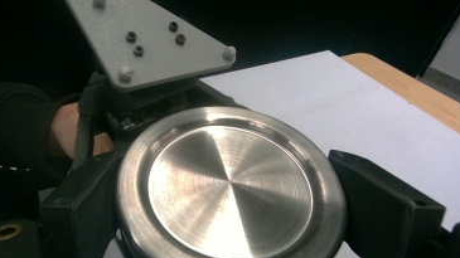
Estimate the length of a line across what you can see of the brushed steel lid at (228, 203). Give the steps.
Real size ≈ 6.4 cm
Edges: (119, 203), (344, 203)
Apparent size = 344 − 119 = 225 px
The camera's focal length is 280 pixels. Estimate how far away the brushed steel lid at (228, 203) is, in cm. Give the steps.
Distance = focal length × real size ÷ apparent size = 280 × 6.4 ÷ 225 = 8.0 cm
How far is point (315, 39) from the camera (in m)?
1.12
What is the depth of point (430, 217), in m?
0.06
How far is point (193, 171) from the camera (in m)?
0.08
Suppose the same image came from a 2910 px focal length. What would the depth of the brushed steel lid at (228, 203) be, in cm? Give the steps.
Distance = focal length × real size ÷ apparent size = 2910 × 6.4 ÷ 225 = 82.8 cm
